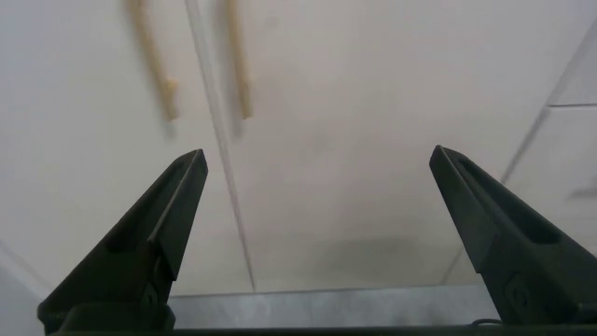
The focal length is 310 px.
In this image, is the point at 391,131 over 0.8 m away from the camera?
no

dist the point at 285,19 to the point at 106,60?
~0.173 m

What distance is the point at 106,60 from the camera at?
The point at 106,60 sits about 0.284 m away.

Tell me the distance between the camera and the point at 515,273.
Its depth is about 0.081 m.

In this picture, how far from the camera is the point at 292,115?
I'd say 0.338 m.

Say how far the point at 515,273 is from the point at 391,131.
Best guess: 0.294 m.

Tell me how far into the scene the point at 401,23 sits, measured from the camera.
It's about 0.276 m away.

